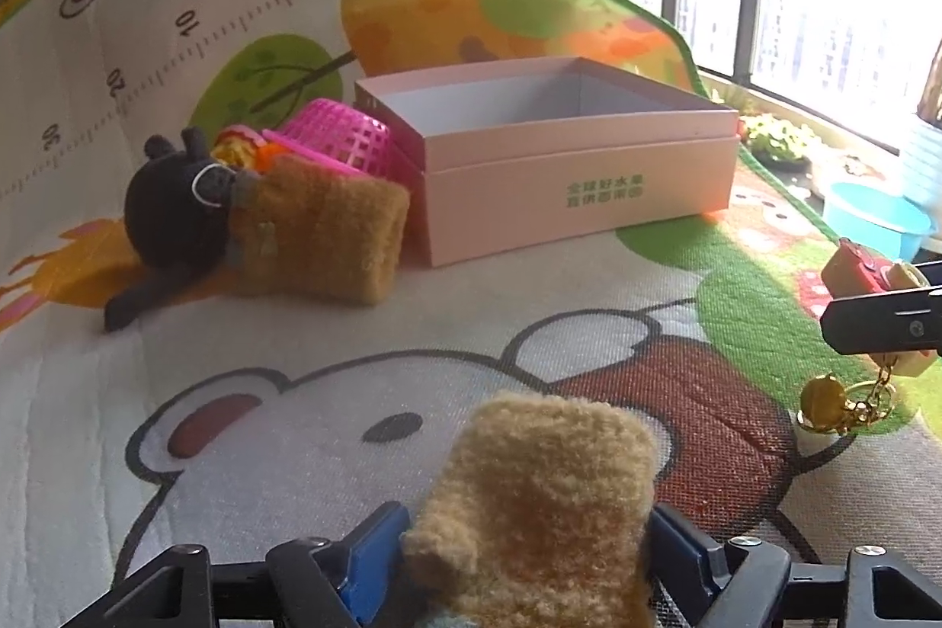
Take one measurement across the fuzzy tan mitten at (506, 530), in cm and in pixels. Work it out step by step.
Actual size ≈ 5.6 cm
Endpoints: (415, 526), (644, 538)
Size in the image = √((644 − 415)² + (538 − 526)²) = 229 px
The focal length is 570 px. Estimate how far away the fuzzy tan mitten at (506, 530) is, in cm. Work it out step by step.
Distance from the camera = focal length × actual size / size in the image = 570 × 5.6 / 229 = 13.9 cm
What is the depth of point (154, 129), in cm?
43.8
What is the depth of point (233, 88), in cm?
44.7
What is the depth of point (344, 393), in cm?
21.4
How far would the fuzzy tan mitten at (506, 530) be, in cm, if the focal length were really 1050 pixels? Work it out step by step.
Distance from the camera = focal length × actual size / size in the image = 1050 × 5.6 / 229 = 25.7 cm
